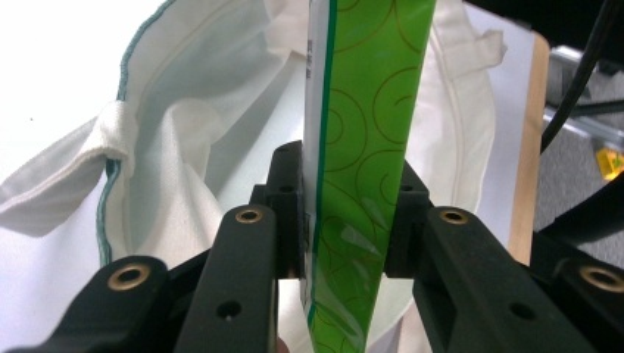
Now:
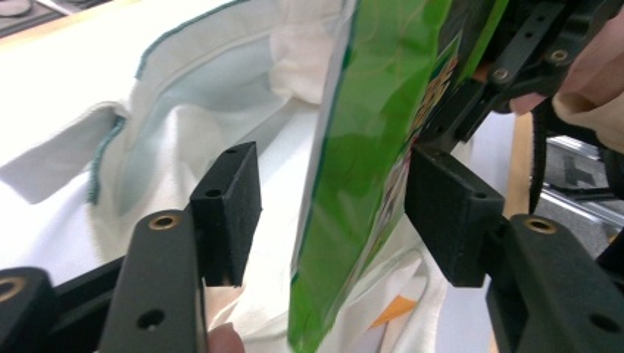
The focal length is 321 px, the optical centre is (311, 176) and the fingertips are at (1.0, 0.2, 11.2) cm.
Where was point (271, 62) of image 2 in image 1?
[266, 19]
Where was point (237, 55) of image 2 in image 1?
[228, 21]
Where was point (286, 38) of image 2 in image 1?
out of view
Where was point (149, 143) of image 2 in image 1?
[148, 158]
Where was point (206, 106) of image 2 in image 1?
[201, 95]
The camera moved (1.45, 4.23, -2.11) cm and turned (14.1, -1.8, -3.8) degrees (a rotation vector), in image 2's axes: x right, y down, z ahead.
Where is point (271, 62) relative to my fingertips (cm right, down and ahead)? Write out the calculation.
Match in image 1: (266, 19)
Lens distortion: small
With the camera's turn undone = (266, 19) rotated by (-14.1, 1.8, 3.8) degrees = (287, 106)
Disparity in y = 106 - 62 = 44 px
Pixels from centre = 106 - 176 = -70 px
Depth = (focal length × move down - pixels from centre × move ahead) / disparity = (321 × 4.23 - (-70) × (-2.11)) / 44 = (1357.83 - 147.7) / 44 = 1210.13 / 44 = 27.5 cm
Right of the camera ≈ -3.5 cm
Down from the camera ≈ -9.9 cm
Offset = (right, down, depth) - fingertips = (-3.5, -9.9, 27.5) - (1.0, 0.2, 11.2) = (-4.5, -10.1, 16.3) cm
Would closing now pinch that exact spot? no
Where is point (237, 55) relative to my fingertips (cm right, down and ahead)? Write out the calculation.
Match in image 1: (228, 21)
Lens distortion: small
With the camera's turn undone = (228, 21) rotated by (-14.1, 1.8, 3.8) degrees = (252, 106)
Disparity in y = 106 - 55 = 51 px
Pixels from centre = 106 - 176 = -70 px
Depth = (focal length × move down - pixels from centre × move ahead) / disparity = (321 × 4.23 - (-70) × (-2.11)) / 51 = (1357.83 - 147.7) / 51 = 1210.13 / 51 = 23.7 cm
Right of the camera ≈ -5.5 cm
Down from the camera ≈ -9.1 cm
Offset = (right, down, depth) - fingertips = (-5.5, -9.1, 23.7) - (1.0, 0.2, 11.2) = (-6.5, -9.3, 12.5) cm
Would closing now pinch that exact spot? no
